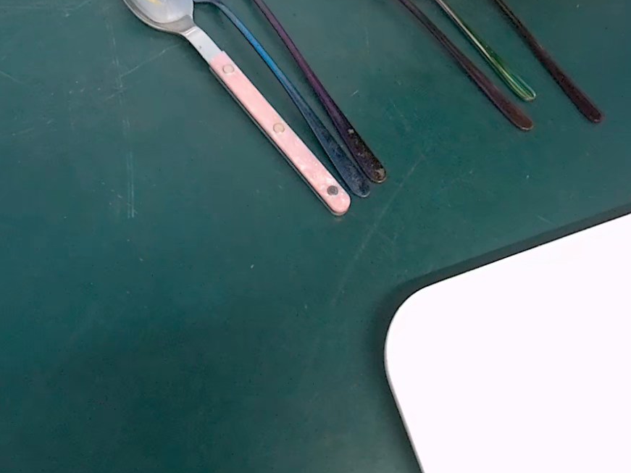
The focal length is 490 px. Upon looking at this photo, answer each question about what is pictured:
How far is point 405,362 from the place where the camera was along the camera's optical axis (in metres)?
0.237

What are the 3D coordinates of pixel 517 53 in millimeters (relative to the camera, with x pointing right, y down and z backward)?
(136, -114, -326)

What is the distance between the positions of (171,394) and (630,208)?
0.914 feet

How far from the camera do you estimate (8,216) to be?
0.245 meters

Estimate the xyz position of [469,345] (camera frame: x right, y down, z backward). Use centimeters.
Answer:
(7.8, 5.2, -24.6)

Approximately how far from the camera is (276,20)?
0.303 meters

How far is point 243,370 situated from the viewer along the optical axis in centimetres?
23.2

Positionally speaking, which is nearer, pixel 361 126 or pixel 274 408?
pixel 274 408

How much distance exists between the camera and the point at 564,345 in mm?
254

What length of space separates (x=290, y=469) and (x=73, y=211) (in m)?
0.161

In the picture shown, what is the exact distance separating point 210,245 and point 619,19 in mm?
326

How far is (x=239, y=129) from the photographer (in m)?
0.278

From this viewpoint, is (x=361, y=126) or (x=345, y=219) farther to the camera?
(x=361, y=126)

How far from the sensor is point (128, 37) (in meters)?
0.291

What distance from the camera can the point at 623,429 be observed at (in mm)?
242

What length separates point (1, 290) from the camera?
232 mm

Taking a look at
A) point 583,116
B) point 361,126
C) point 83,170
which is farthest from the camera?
point 583,116

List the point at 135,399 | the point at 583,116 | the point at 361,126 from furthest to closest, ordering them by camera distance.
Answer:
the point at 583,116, the point at 361,126, the point at 135,399

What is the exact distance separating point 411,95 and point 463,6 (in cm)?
8.3

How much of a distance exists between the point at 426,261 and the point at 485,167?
0.071m

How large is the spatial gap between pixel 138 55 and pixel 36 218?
0.107m

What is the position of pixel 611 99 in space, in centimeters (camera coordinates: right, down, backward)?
(19.6, -8.5, -32.2)

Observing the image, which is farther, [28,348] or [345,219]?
[345,219]
